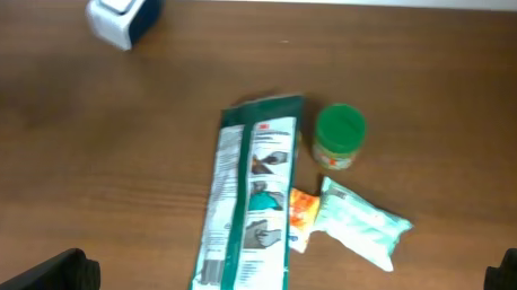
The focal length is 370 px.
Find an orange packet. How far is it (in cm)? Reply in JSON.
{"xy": [303, 202], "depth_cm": 49.6}
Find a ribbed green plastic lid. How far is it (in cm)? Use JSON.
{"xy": [340, 129], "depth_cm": 48.5}
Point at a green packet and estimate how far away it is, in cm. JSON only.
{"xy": [237, 288], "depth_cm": 42.9}
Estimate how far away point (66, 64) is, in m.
0.649
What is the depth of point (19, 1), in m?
0.725
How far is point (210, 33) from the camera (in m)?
0.680
